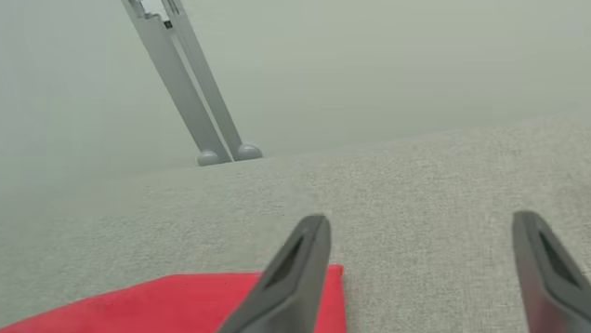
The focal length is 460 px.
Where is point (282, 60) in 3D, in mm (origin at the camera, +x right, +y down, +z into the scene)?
(-16, -161, 737)

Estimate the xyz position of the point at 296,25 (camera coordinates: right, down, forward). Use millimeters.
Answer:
(4, -205, 701)

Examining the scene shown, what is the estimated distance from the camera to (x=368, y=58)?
702mm

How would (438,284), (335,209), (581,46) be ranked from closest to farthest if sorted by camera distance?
(438,284) < (335,209) < (581,46)

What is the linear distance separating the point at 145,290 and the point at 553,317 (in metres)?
0.255

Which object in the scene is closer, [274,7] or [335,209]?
[335,209]

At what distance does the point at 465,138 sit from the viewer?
423mm

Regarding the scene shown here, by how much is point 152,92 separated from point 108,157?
0.169m

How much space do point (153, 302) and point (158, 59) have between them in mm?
573

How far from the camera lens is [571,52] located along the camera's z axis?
2.040 ft

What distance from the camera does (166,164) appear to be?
2.919 feet

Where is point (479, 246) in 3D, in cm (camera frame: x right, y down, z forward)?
(12.0, 5.3, 28.7)

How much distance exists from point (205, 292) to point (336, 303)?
0.239 ft

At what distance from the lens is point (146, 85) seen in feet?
2.662

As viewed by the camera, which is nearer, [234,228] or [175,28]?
[234,228]

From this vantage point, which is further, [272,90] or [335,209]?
[272,90]

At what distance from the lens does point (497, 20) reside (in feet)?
2.052

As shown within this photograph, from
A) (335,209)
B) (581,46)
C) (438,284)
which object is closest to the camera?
(438,284)

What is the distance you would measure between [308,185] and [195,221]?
99 millimetres

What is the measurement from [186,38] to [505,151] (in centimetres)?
53.5

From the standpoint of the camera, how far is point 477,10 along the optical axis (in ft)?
2.048

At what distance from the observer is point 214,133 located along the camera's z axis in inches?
33.15

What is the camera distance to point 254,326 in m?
0.080
